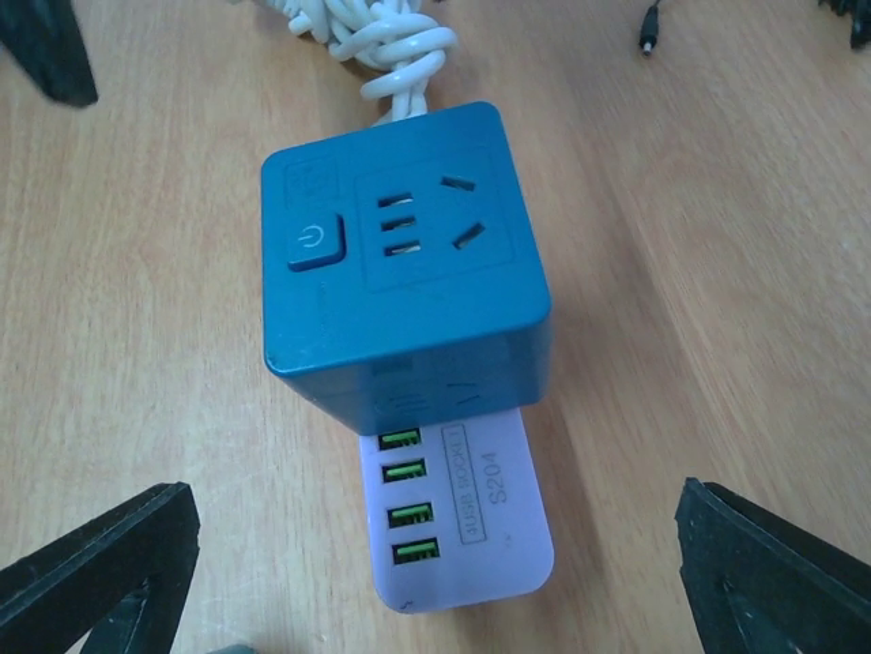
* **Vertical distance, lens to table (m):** 0.185
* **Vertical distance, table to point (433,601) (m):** 0.031
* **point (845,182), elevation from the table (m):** 0.000
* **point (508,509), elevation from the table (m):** 0.031
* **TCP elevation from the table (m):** 0.085
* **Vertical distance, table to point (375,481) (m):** 0.031
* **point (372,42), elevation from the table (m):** 0.034
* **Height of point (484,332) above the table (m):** 0.092
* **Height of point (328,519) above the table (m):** 0.000
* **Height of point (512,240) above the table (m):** 0.093
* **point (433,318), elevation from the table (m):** 0.091
